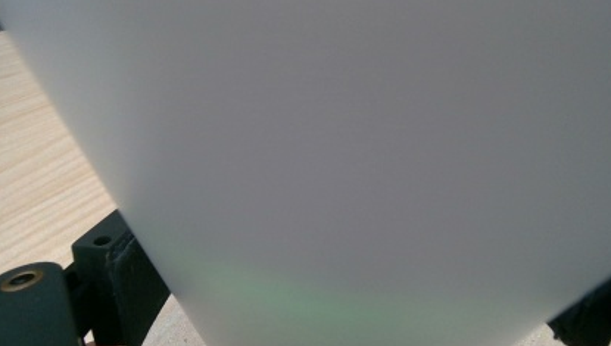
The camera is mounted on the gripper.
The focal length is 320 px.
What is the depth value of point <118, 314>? 0.068 m
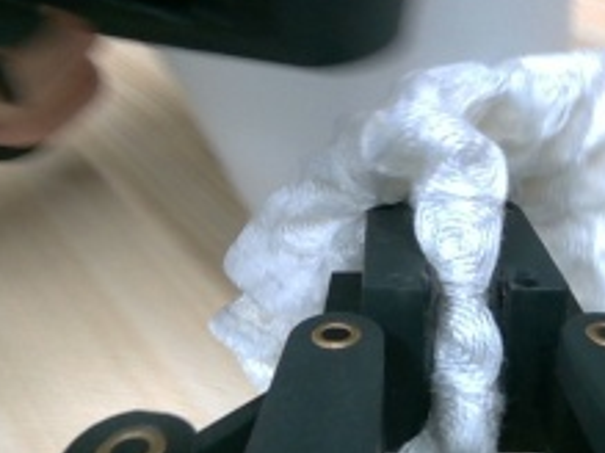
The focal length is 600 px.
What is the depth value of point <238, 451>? 0.068 m
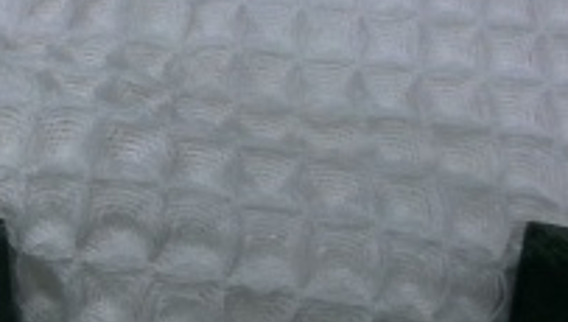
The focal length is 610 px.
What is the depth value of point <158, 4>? 0.122 m
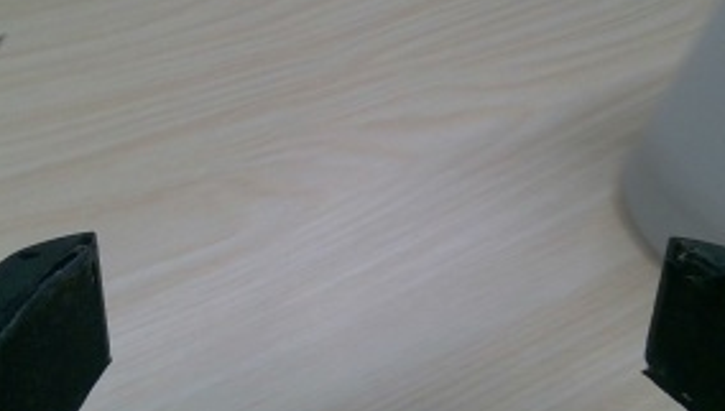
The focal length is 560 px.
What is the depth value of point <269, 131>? 0.213 m
